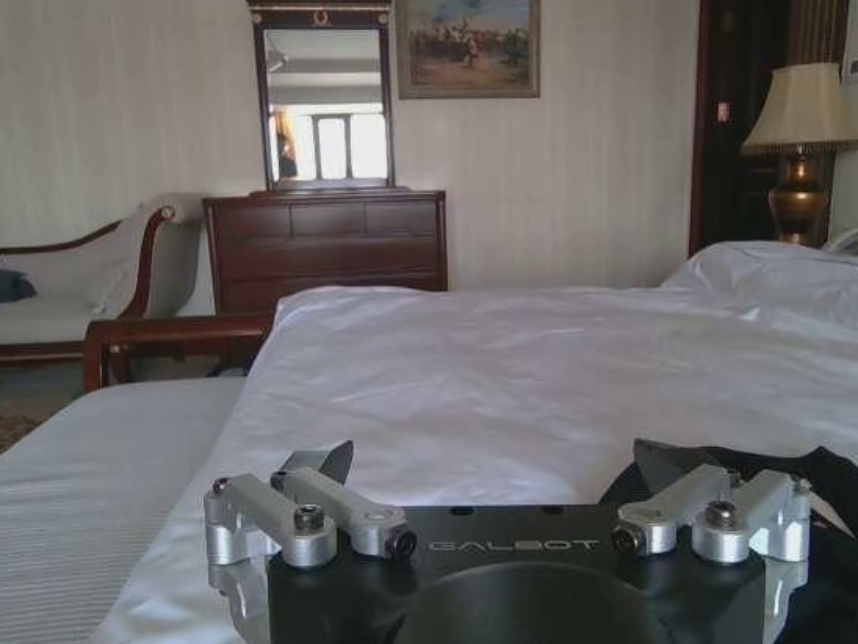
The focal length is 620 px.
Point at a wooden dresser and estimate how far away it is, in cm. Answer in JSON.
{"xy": [276, 243], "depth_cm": 293.2}
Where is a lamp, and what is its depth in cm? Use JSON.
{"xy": [805, 121], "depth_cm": 226.9}
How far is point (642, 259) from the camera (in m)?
3.711
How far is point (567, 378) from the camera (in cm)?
87.1
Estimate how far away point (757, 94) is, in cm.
339.5
